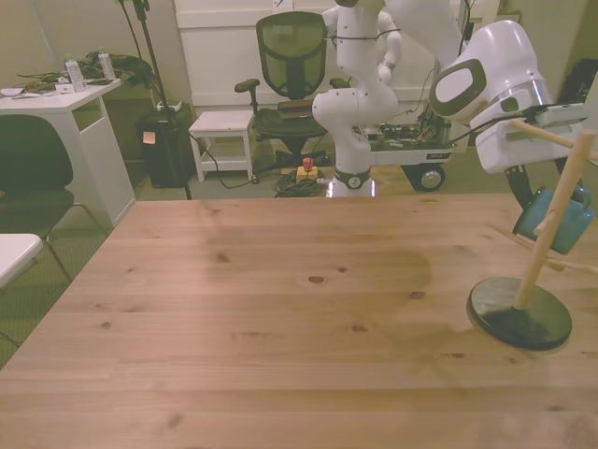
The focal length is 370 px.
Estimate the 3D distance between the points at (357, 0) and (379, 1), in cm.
6.3
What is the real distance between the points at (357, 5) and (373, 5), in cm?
4.2
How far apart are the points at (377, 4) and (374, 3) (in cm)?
1.1
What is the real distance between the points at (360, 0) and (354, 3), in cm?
1.4
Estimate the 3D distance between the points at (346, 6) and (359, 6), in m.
0.034
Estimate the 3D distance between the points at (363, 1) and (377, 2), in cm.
3.8
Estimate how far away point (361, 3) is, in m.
0.856
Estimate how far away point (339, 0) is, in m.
0.847
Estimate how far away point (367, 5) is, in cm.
86.8
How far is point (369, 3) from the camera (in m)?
0.860
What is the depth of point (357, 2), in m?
0.848
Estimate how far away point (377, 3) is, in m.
0.866
